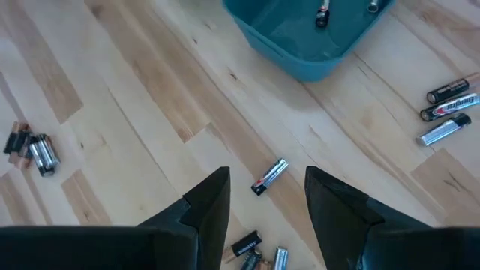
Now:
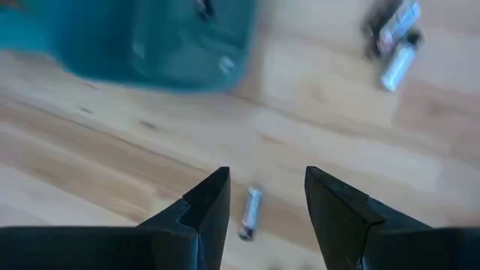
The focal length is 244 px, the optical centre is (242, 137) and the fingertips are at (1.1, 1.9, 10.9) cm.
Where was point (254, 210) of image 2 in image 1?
[275, 174]
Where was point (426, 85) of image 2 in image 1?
[453, 159]
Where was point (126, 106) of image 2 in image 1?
[224, 53]
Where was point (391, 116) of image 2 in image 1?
[416, 166]
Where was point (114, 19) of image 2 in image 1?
out of view
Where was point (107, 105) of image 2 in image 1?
[211, 45]
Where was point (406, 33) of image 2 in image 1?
[459, 115]
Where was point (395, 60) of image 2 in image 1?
[440, 129]
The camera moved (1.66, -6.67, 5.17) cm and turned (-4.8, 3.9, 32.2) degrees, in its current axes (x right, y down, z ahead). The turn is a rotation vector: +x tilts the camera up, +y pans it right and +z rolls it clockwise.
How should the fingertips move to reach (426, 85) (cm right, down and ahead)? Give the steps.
Same point in image 1: (453, 159)
Lens distortion: small
With the camera's turn undone = (453, 159) rotated by (4.8, -3.9, -32.2) degrees = (404, 32)
Disparity in y = 32 - 85 = -53 px
Pixels from centre = 32 - 137 = -105 px
Depth = (focal length * move down - pixels from centre * move ahead) / disparity = (244 * (-6.67) - (-105) * 5.17) / (-53) = (-1627.48 - (-542.85)) / (-53) = -1084.63 / (-53) = 20.5 cm
Right of the camera ~ 15.6 cm
Down from the camera ~ -4.5 cm
Offset = (right, down, depth) - fingertips = (15.6, -4.5, 20.5) - (1.1, 1.9, 10.9) = (14.5, -6.4, 9.6) cm
Between the fingers? no
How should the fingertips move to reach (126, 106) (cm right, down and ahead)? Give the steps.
Same point in image 1: (224, 53)
Lens distortion: small
With the camera's turn undone = (224, 53) rotated by (4.8, -3.9, -32.2) degrees = (157, 58)
Disparity in y = 58 - 106 = -48 px
Pixels from centre = 58 - 137 = -79 px
Depth = (focal length * move down - pixels from centre * move ahead) / disparity = (244 * (-6.67) - (-79) * 5.17) / (-48) = (-1627.48 - (-408.43)) / (-48) = -1219.05 / (-48) = 25.4 cm
Right of the camera = (x - centre x) * depth / focal length = (126 - 242) * 25.4 / 244 = -12.1 cm
Down from the camera = (y - centre y) * depth / focal length = (106 - 137) * 25.4 / 244 = -3.2 cm
Offset = (right, down, depth) - fingertips = (-12.1, -3.2, 25.4) - (1.1, 1.9, 10.9) = (-13.2, -5.1, 14.5) cm
Between the fingers? no
